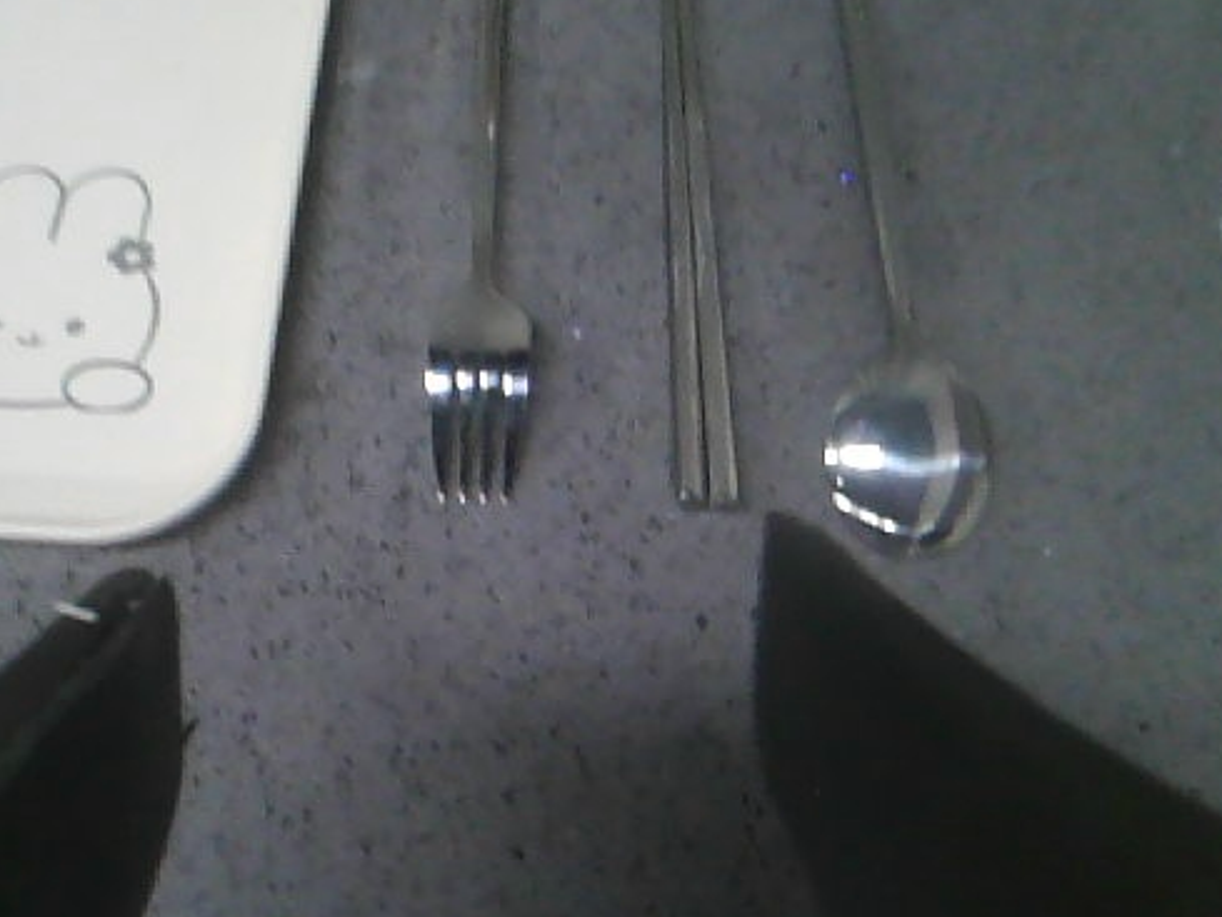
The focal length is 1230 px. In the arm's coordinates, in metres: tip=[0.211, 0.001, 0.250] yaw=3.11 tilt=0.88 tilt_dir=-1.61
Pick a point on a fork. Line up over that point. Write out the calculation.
Fork: at (478, 353)
Where the gripper would land: (478, 840)
Offset right in the image ≈ 0.003 m
Offset up in the image ≈ 0.107 m
Image right, in the arm's axes = (cos(yaw), sin(yaw)) = (cos(3.11), sin(3.11)) = (-1.000, 0.032)
Image up, in the arm's axes = (-sin(yaw), cos(yaw)) = (-0.032, -1.000)
Move = offset right × image right + offset up × image up = 0.003 × (-1.000, 0.032) + 0.107 × (-0.032, -1.000) = (-0.006, -0.107) m
Goal = tip + move = (0.211, 0.001) + (-0.006, -0.107) = (0.205, -0.106) m
Distance to move = √((-0.006)² + (-0.107)²) = 0.107 m
Lined up already (within 0.02 m)? 0.107 ≥ 0.02, so no
